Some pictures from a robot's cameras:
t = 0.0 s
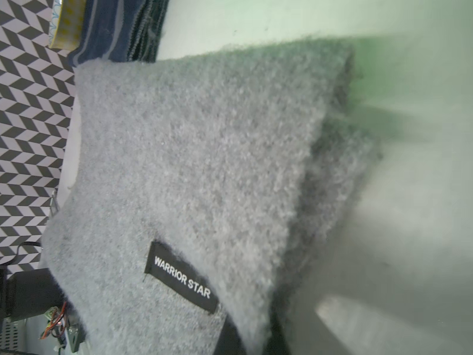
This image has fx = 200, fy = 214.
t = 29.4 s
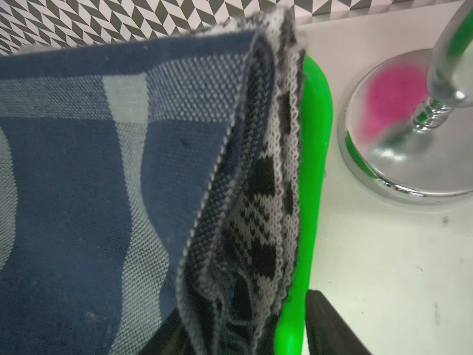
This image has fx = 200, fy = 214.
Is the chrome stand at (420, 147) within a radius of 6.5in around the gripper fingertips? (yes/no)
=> No
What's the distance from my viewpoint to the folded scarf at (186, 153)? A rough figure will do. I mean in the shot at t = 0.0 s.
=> Around 4in
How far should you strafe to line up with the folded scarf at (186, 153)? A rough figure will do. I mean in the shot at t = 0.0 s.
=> Left: 1in
